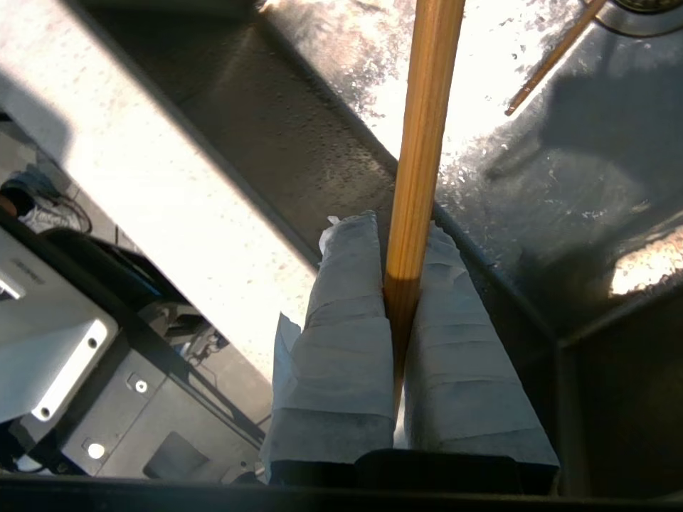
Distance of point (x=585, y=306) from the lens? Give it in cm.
44.9
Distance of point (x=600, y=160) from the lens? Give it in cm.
40.5
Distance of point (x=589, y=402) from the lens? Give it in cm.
38.6
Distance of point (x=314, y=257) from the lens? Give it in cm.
28.5
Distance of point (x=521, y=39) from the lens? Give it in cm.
39.5
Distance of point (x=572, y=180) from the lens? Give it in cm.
41.8
